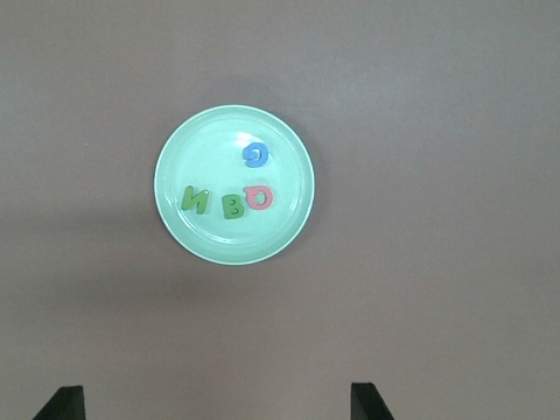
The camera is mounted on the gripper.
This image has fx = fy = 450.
the green plate @ (233, 176) width estimate: 0.20m
point-to-point distance the green plate @ (233, 176)–the green letter @ (200, 200): 0.05m
camera depth of the green plate @ (233, 176): 0.58m
depth of the green letter @ (200, 200): 0.58m
